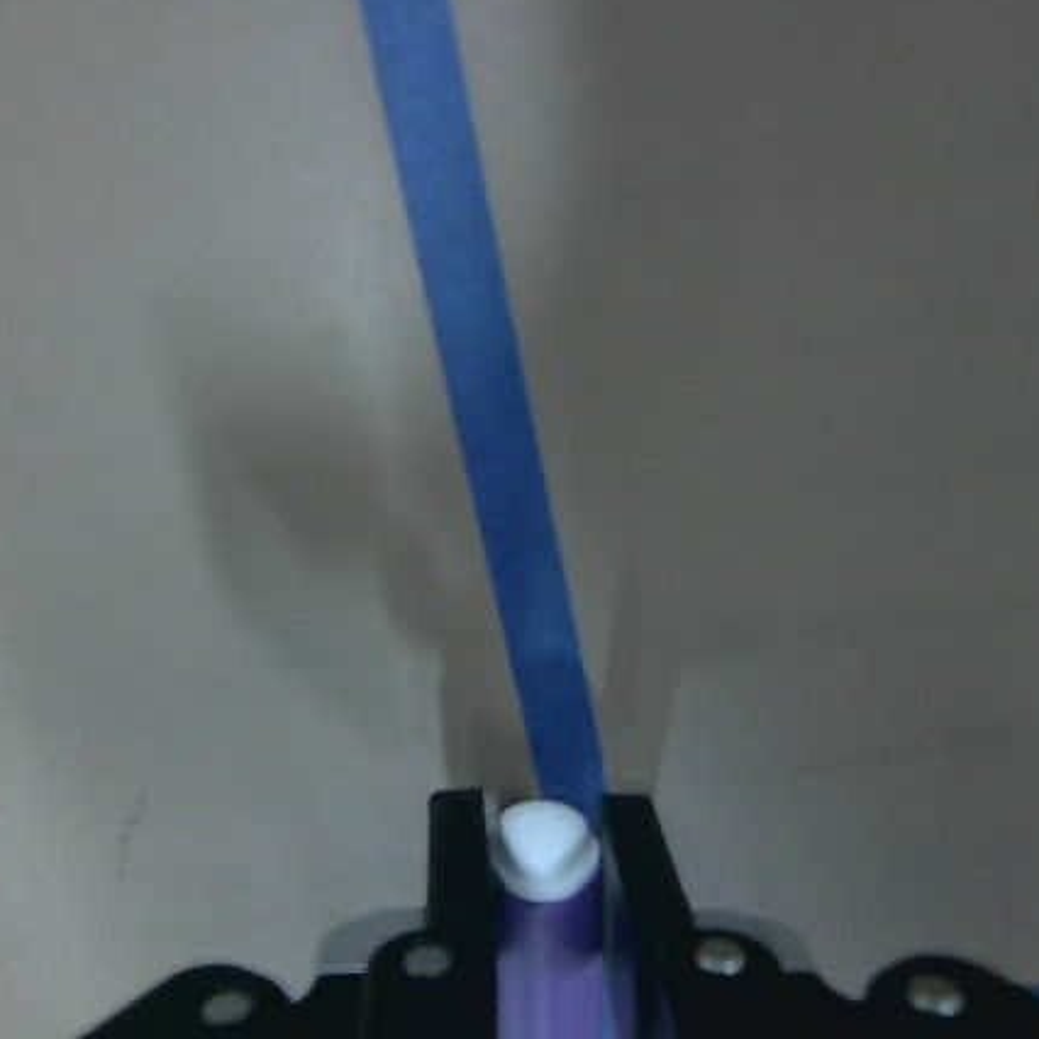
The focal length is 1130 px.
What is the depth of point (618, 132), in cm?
13.0
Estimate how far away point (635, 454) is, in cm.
14.5
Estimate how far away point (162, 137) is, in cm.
13.5
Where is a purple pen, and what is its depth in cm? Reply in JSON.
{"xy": [540, 849], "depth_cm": 13.9}
